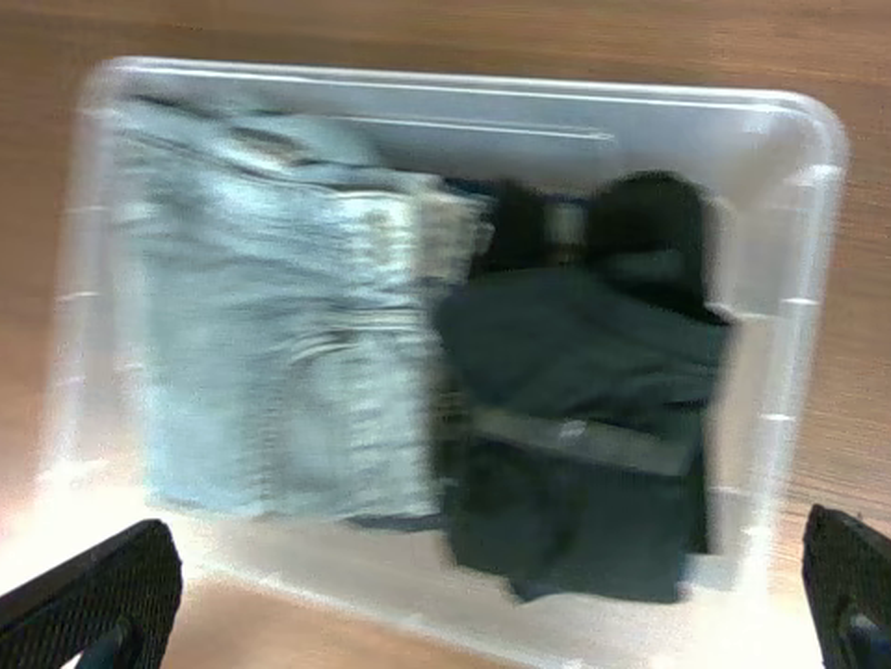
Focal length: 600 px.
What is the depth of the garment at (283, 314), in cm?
33.9
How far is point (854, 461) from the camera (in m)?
0.372
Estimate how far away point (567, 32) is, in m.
0.418
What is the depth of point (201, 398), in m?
0.345
